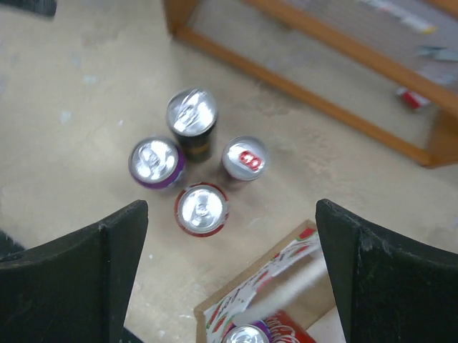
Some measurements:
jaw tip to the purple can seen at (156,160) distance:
19.6 cm
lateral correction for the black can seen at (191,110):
4.4 cm left
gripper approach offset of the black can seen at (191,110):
16.2 cm
